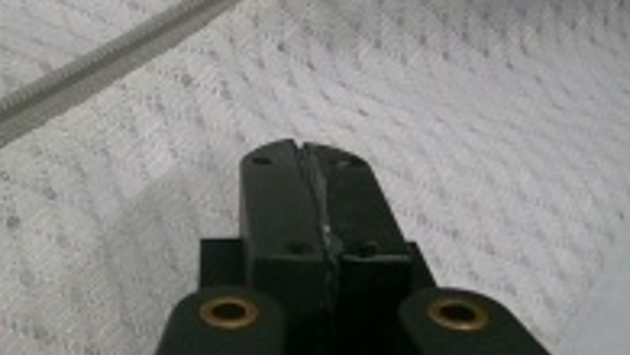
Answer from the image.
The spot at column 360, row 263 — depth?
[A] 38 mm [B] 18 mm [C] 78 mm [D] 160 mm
C
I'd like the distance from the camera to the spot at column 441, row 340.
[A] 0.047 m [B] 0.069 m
B
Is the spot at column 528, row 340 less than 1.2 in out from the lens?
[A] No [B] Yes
A
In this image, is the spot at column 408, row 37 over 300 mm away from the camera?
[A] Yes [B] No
B
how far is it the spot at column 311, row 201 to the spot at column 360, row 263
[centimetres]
1.7 cm
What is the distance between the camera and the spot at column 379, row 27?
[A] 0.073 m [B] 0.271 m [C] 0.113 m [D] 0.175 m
D
